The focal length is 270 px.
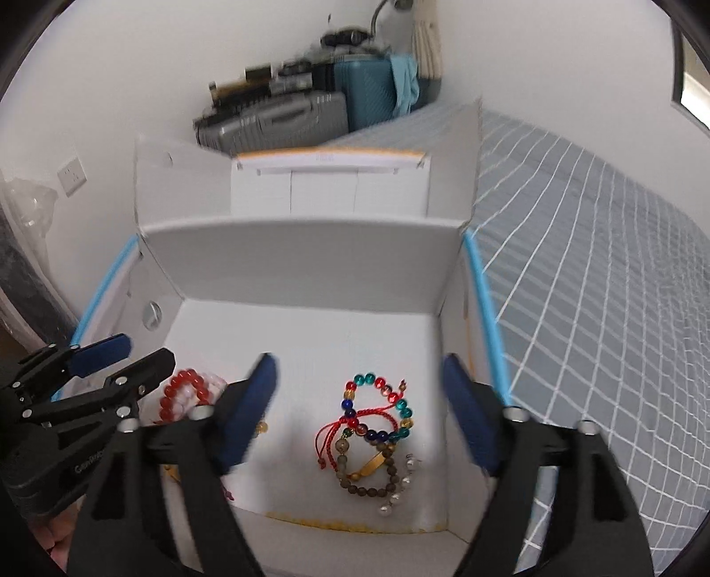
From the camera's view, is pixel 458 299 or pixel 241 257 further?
pixel 241 257

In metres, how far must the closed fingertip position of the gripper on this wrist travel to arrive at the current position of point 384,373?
0.130

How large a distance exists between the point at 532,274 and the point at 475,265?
0.234 m

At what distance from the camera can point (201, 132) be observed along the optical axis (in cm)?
58.6

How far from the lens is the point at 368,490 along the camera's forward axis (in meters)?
0.178

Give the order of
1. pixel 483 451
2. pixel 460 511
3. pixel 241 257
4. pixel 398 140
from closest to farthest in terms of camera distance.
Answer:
pixel 483 451, pixel 460 511, pixel 241 257, pixel 398 140

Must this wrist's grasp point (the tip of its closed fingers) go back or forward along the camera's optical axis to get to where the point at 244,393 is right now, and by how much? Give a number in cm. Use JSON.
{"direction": "back", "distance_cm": 4.8}

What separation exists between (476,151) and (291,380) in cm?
26.3

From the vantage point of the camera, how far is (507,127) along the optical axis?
2.455 feet

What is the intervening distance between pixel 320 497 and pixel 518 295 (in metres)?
0.318

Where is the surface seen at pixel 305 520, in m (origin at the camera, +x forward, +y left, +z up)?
(0.161, 0.047, -0.190)

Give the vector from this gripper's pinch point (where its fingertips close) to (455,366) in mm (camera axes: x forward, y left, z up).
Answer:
(-27, -36, 5)

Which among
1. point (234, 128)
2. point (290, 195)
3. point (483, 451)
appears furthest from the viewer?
point (234, 128)

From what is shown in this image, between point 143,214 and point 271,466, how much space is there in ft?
0.965

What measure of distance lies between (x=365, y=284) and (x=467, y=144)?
0.547ft

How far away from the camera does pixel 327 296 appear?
11.07 inches

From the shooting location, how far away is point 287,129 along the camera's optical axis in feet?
2.125

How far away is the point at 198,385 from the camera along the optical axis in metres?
0.220

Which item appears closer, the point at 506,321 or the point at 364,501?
the point at 364,501

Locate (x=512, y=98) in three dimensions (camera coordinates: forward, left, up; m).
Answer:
(0.751, -0.583, 0.745)

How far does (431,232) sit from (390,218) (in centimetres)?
3.5

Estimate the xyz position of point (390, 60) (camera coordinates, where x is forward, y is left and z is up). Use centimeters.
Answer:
(72.6, -10.1, 82.6)

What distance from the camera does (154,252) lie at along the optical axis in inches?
9.62

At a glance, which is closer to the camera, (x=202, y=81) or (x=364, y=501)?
(x=364, y=501)

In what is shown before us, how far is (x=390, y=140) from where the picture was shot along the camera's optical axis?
0.709 m

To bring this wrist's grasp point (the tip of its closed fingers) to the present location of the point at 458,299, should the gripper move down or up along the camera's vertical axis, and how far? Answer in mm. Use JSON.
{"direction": "up", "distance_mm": 29}

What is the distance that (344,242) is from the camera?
22.7cm
